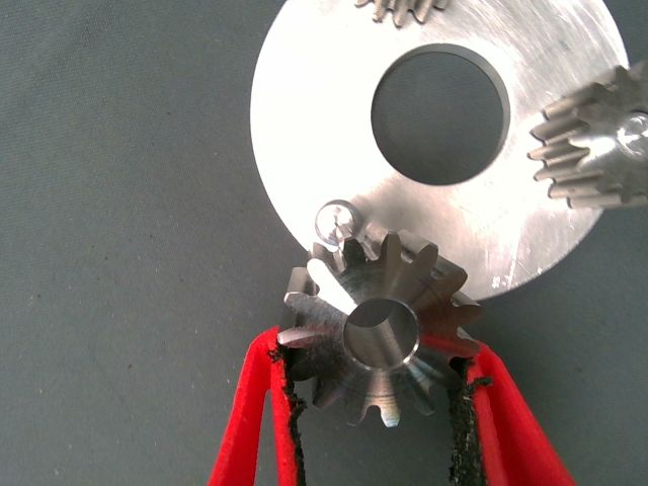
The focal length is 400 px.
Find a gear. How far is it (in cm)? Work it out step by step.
Location: (592, 134)
Opposite edges: (588, 86), (588, 206)
Size in the image = 206 - 86 = 120 px
True size ≈ 3.7 cm
Depth = focal length × true size / size in the image = 400 × 3.7 / 120 = 12.3 cm
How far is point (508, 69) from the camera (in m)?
0.140
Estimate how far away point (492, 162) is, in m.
0.145
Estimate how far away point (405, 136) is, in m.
0.148
